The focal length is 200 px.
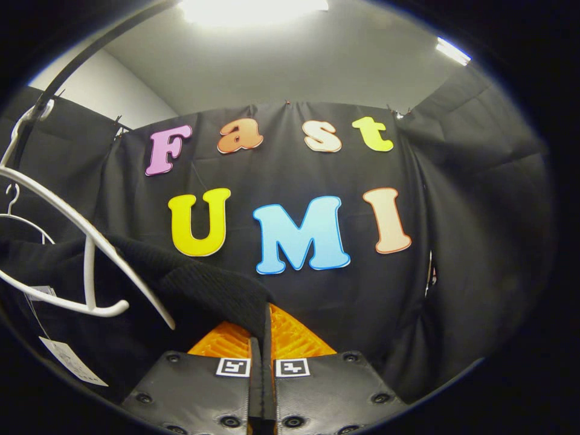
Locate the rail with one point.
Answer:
(85, 54)

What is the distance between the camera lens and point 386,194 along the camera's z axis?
75.5 centimetres

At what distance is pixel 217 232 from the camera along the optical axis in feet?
2.350

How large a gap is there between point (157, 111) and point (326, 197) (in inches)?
103.49

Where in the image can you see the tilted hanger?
(89, 272)

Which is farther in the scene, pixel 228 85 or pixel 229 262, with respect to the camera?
pixel 228 85

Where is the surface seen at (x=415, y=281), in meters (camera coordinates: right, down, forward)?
(0.542, 0.294, 0.649)

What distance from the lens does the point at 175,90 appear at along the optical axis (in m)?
1.701

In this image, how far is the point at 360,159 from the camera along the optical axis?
0.821 metres

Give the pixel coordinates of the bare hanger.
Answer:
(9, 214)

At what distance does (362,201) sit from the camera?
751 mm

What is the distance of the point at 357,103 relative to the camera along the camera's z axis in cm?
234.5

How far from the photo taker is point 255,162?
822 mm

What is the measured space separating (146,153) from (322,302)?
1.216 m

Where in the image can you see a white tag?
[70, 361]

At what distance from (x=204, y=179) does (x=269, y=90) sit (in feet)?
7.313

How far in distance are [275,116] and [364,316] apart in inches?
45.59

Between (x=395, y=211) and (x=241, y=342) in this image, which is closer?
(x=241, y=342)

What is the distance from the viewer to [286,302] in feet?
2.111

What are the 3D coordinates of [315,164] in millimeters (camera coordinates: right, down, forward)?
(116, -258, 809)

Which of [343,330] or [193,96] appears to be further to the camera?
[193,96]
